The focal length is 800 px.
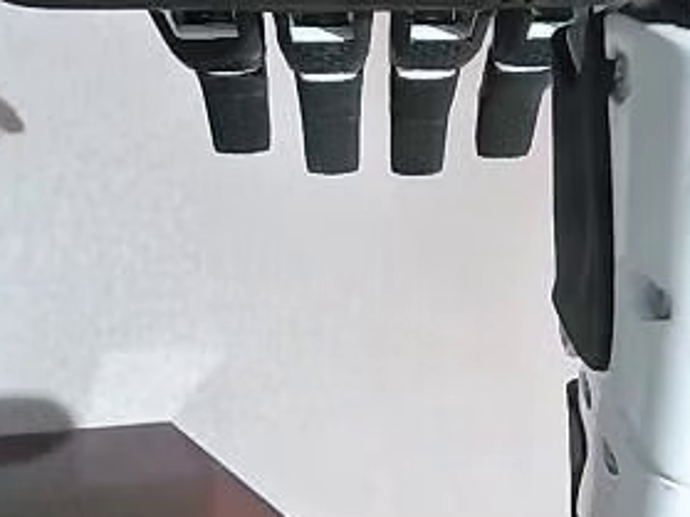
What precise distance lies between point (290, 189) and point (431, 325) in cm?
26.7

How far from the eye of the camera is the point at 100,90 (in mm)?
671

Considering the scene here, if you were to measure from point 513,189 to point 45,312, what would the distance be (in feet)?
1.970

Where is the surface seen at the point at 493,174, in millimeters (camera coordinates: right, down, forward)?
(188, -108, 991)

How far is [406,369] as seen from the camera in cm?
93.6

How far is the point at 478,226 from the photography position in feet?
3.230

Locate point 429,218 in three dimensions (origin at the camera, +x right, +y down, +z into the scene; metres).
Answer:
(0.099, -0.048, 0.930)

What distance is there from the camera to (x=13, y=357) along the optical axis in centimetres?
65.0

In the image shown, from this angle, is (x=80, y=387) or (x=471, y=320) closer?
(x=80, y=387)

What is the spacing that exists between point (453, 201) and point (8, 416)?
537 mm

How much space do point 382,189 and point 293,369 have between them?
0.221m

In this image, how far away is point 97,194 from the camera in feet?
2.235

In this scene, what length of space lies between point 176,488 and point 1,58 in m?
0.360

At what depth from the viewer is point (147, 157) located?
0.706 metres

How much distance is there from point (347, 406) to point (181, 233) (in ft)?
0.934

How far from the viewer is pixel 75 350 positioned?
2.241ft

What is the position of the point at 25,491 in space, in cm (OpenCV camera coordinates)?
(-22.2, 16.1, 56.7)

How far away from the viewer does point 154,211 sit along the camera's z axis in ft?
2.354

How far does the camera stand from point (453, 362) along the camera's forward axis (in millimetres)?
983
